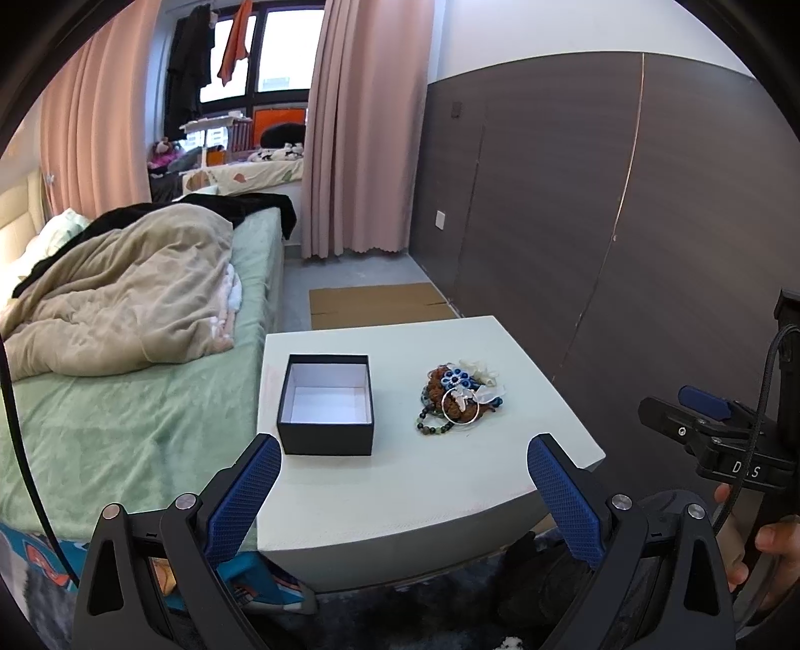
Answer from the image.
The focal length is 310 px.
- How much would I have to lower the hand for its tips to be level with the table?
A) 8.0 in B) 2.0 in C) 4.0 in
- A)
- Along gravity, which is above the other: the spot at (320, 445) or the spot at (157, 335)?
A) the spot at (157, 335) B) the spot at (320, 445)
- A)
